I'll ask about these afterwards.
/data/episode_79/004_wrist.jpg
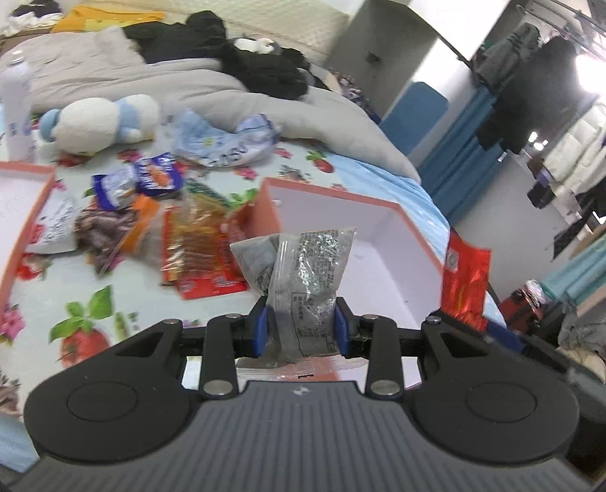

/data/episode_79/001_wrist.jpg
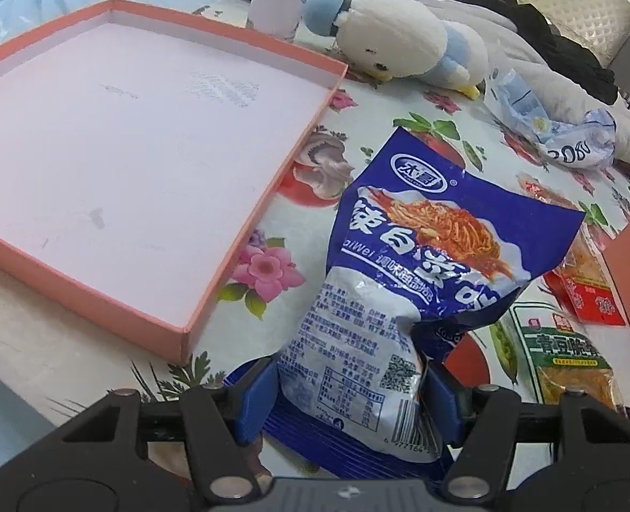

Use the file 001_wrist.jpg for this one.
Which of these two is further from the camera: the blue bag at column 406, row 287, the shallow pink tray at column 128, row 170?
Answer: My answer is the shallow pink tray.
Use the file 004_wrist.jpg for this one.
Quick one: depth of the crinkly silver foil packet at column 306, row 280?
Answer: Maybe 13.7 cm.
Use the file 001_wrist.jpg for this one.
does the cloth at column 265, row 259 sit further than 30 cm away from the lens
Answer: no
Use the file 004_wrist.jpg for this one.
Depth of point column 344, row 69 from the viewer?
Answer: Somewhere near 190.4 cm.
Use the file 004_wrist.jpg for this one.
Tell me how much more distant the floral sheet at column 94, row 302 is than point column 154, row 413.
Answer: Roughly 23.2 cm.
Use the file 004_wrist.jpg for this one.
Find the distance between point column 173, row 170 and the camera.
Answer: That's 48.3 cm.
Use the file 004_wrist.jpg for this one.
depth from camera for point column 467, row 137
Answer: It's roughly 202.2 cm from the lens.
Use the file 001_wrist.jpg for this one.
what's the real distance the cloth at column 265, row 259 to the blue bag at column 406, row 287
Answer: ~10.8 cm
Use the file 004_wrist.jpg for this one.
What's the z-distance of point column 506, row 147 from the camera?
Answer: It's 127.6 cm away.
